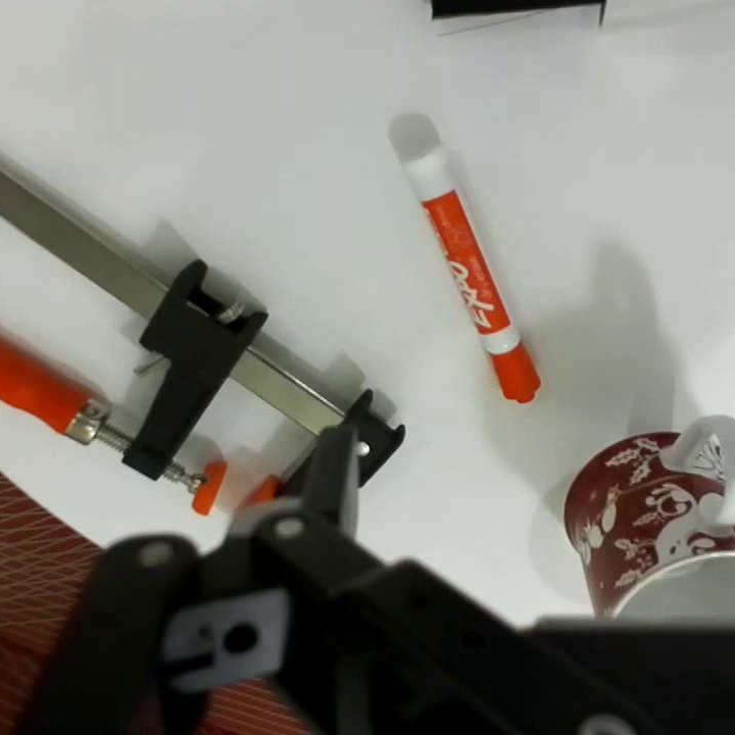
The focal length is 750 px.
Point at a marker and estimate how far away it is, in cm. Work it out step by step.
Location: (415, 141)
Edge pixels: (404, 114), (531, 399)
Size in the image = √((531 − 404)² + (399 − 114)²) = 312 px
Physical size ≈ 13.6 cm
Distance = focal length × physical size / size in the image = 750 × 13.6 / 312 = 32.7 cm
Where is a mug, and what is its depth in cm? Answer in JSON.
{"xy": [683, 559], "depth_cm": 28.5}
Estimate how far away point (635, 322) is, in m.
0.34
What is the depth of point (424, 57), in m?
0.29
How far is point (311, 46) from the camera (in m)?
0.29
